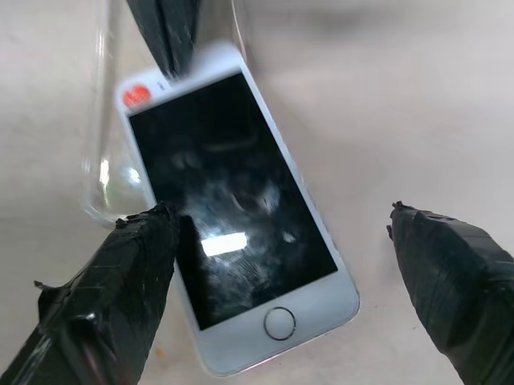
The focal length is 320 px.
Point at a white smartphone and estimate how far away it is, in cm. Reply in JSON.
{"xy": [267, 285], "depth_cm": 9.6}
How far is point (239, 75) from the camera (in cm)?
12.4
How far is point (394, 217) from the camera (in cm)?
9.9
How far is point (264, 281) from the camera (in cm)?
9.6
